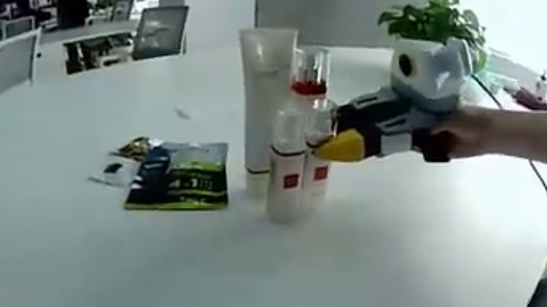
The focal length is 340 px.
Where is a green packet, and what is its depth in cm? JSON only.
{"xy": [180, 177], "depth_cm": 41.1}
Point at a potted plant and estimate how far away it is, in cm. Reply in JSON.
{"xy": [441, 19], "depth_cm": 77.9}
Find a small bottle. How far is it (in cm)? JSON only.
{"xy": [290, 123], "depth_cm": 28.9}
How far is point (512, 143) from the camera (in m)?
0.280
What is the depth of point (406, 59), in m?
0.282
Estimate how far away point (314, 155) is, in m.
0.312
